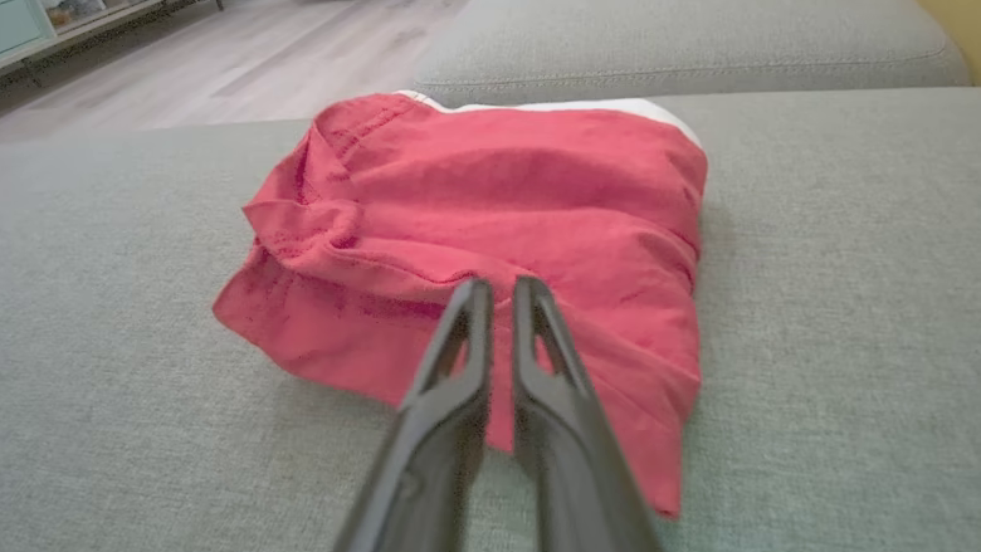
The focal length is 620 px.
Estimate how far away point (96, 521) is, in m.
0.195
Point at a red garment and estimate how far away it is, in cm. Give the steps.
Pixel: (419, 200)
Edges: (273, 171), (697, 330)
Size in the image = √((697 − 273)² + (330 − 171)²) = 453 px
Actual size ≈ 16.1 cm
Depth = focal length × actual size / size in the image = 620 × 16.1 / 453 = 22.0 cm
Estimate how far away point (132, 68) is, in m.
2.253
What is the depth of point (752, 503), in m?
0.170
